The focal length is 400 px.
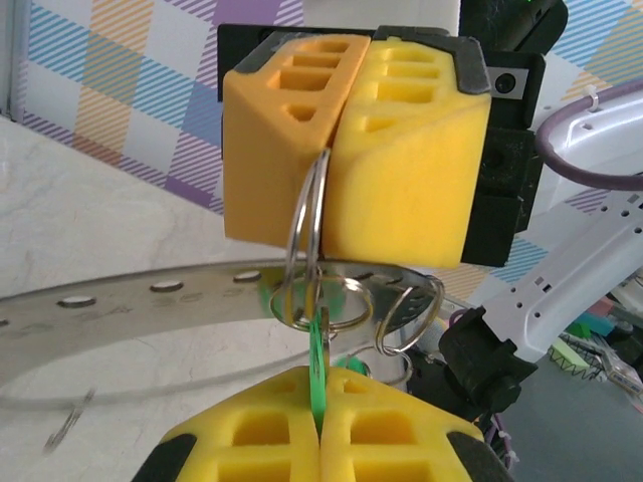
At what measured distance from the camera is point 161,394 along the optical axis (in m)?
0.356

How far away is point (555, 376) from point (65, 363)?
2.412ft

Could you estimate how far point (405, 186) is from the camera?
58mm

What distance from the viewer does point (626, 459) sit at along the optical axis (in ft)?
1.886

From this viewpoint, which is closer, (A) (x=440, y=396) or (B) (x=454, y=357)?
(B) (x=454, y=357)

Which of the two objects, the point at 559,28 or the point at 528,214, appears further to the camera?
the point at 528,214

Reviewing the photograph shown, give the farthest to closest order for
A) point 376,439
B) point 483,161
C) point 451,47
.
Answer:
1. point 483,161
2. point 451,47
3. point 376,439

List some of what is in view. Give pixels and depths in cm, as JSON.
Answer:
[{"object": "bench", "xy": [90, 231], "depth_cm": 48.8}, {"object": "green plastic key tag", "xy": [318, 364], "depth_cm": 7.2}]

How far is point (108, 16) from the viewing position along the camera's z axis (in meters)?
0.601

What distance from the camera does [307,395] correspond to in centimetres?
7.6

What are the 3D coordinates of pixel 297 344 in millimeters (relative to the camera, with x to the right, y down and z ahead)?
(-22, 125, 482)

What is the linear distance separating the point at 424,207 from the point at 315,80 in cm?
3.3

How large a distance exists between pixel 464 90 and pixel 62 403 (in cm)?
37.1

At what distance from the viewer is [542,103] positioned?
602 millimetres

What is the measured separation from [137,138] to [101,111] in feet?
0.228

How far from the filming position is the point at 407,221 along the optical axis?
0.201ft

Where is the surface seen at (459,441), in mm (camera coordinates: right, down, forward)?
(22, 31, 60)

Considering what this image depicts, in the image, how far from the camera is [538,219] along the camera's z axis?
0.692 metres
